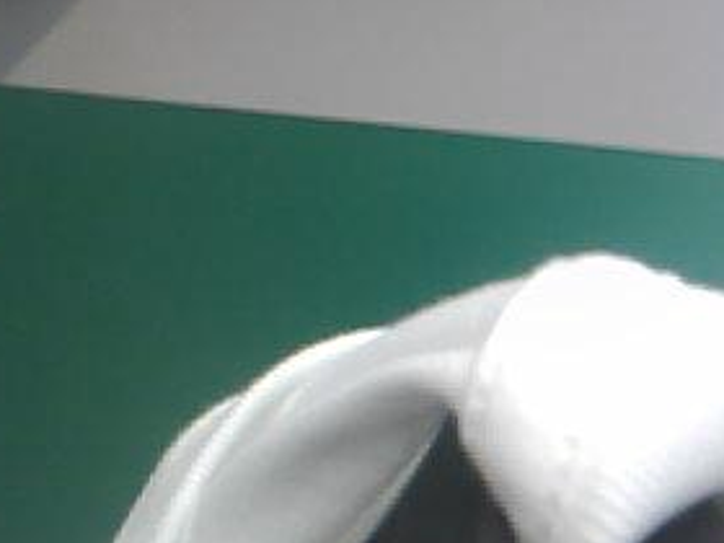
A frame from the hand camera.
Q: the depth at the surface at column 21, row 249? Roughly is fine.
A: 90 cm
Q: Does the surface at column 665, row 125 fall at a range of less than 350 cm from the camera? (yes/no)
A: Yes
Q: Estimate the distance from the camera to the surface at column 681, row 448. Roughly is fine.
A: 9 cm
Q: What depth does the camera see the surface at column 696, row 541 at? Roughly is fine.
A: 9 cm
